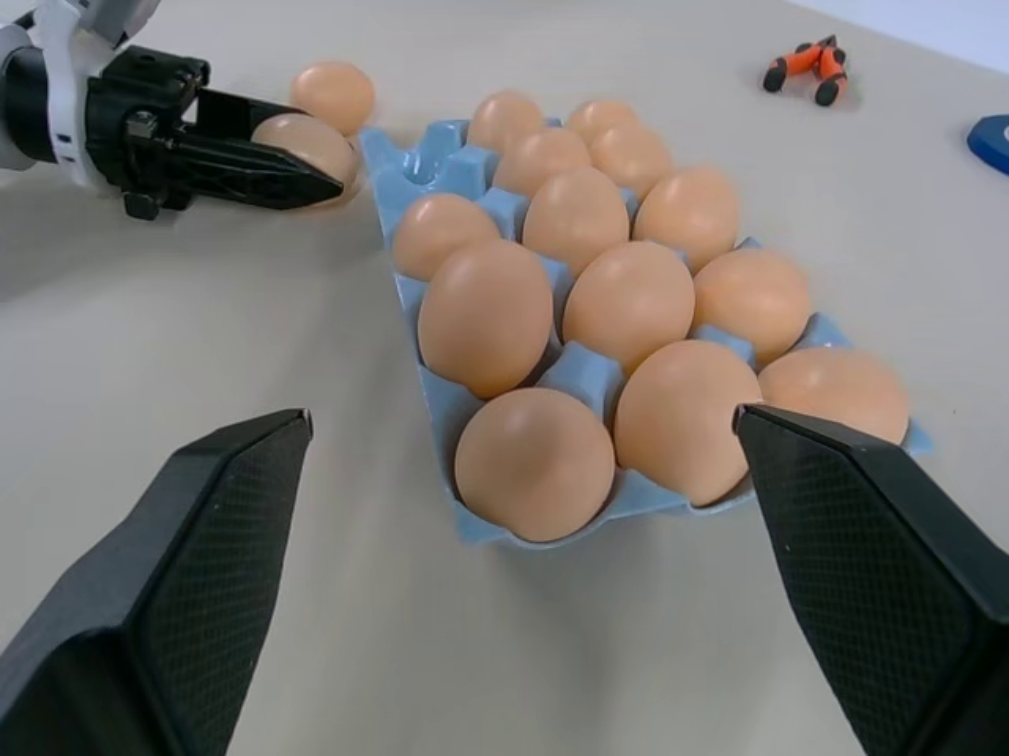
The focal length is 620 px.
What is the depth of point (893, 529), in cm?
6.5
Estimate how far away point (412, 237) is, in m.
0.215
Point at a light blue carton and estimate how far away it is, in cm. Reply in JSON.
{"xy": [443, 164], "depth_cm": 27.7}
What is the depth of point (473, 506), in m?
0.159
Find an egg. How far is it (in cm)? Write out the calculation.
Pixel: (533, 455)
Opposite edges: (468, 426), (606, 498)
Span in pixels = √((606 − 468)² + (498 − 426)²) = 156 px
Physical span ≈ 4.0 cm
Distance = focal length × physical span / span in pixels = 620 × 4.0 / 156 = 15.9 cm
